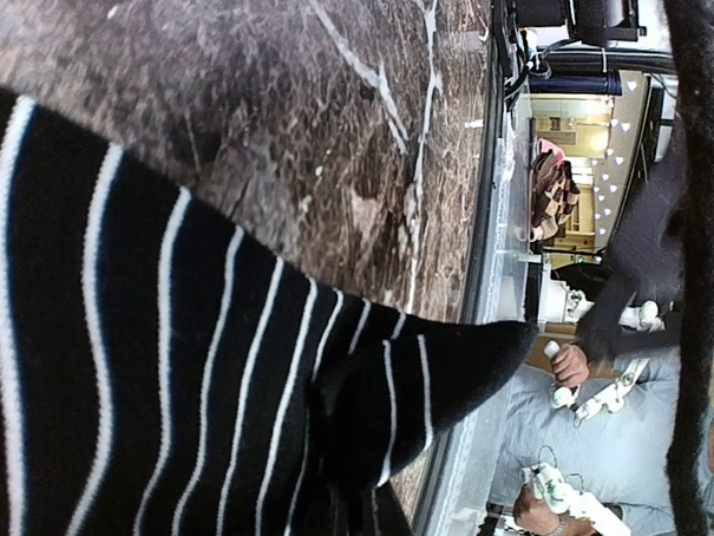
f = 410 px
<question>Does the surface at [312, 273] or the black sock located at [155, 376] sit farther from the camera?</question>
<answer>the surface at [312, 273]</answer>
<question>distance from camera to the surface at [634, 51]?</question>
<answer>about 489 millimeters</answer>
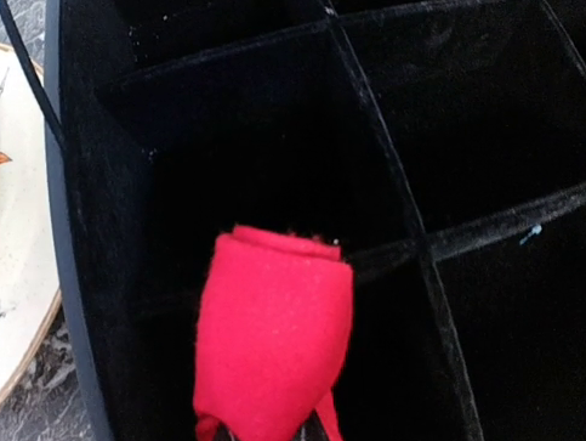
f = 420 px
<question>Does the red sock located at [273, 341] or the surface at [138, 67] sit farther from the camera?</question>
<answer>the surface at [138, 67]</answer>
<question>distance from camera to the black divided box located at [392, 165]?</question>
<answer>about 111 millimeters</answer>
